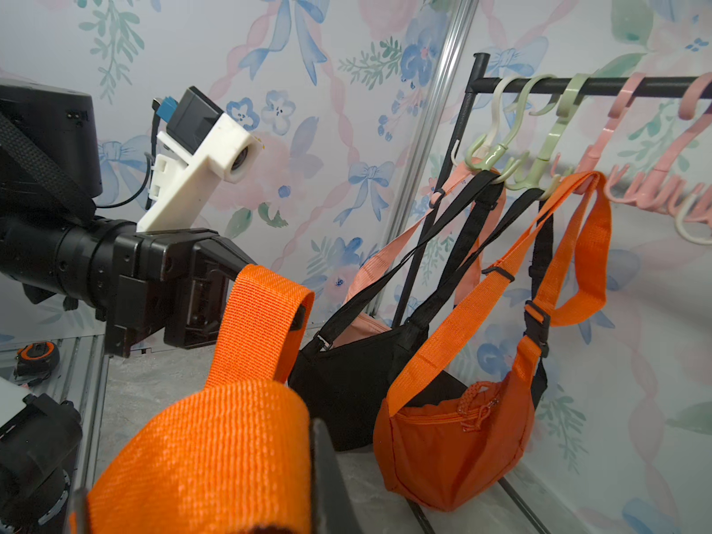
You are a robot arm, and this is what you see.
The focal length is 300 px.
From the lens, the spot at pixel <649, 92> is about 33.7 centimetres away.
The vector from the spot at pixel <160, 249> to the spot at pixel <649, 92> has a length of 45.5 centimetres.
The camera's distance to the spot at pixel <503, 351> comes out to 68.8 centimetres.
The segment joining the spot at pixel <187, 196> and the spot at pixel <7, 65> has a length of 45.8 centimetres.
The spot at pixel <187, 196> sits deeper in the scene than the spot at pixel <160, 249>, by 3.0 centimetres.
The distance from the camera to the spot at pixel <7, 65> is 34.2 centimetres.
